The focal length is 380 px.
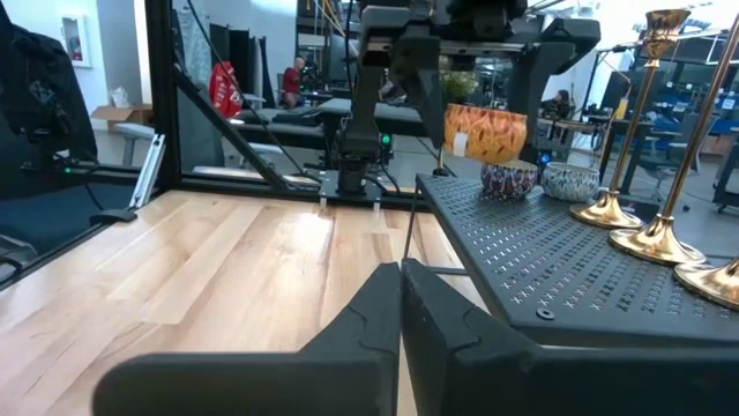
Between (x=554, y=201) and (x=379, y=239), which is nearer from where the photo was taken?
(x=554, y=201)

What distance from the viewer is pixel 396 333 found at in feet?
0.209

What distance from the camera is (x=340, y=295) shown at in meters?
0.447

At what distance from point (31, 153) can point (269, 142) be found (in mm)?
625

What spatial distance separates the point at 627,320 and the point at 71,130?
1.058 meters

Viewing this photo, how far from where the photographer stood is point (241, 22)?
3.251 m

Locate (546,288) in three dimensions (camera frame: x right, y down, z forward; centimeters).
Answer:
(11.0, 4.9, 23.2)

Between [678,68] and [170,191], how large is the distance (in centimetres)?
477.6

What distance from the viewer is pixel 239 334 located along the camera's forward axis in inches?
14.36

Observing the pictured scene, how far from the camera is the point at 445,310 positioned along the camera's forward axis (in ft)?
0.242

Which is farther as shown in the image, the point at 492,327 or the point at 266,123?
the point at 266,123

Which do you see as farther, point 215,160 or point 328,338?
point 215,160

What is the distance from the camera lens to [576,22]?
0.902 feet

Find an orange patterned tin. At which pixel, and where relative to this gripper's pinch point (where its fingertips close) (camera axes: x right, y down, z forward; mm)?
(485, 130), offset (68, -73, 145)

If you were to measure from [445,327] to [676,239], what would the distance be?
0.338 meters

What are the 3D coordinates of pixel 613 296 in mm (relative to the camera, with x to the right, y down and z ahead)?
(152, 54, 232)

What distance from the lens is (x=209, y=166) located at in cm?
85.1

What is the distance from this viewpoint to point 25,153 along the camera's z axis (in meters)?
0.766
